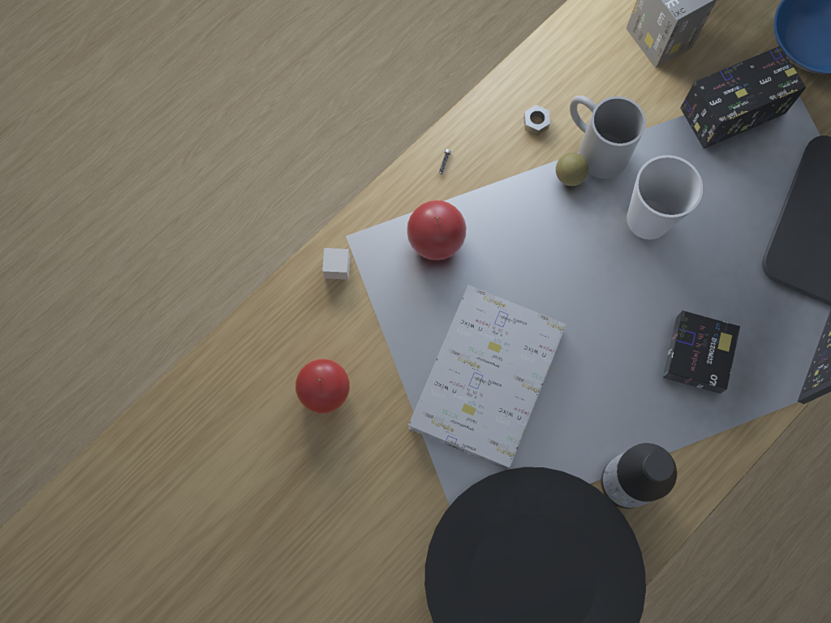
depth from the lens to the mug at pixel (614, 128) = 1.30m.
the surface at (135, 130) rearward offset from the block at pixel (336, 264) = 0.93m.
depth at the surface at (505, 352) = 1.21m.
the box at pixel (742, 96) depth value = 1.25m.
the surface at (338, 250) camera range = 1.24m.
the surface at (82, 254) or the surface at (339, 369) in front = The surface at (339, 369).
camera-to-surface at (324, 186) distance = 2.13m.
